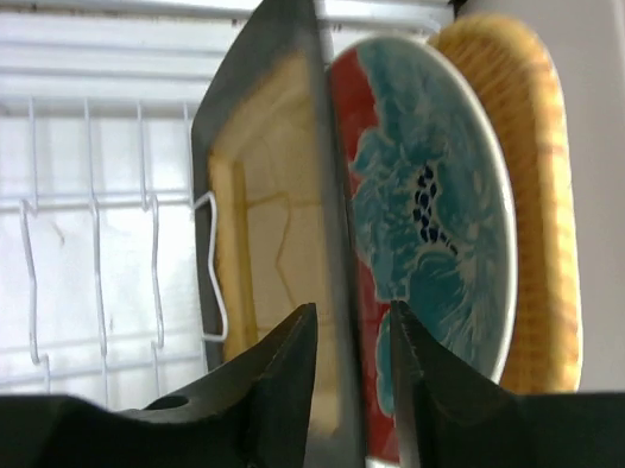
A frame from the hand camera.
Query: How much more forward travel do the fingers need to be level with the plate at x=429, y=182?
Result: 8.5 centimeters.
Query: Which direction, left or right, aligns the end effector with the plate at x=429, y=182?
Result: Right.
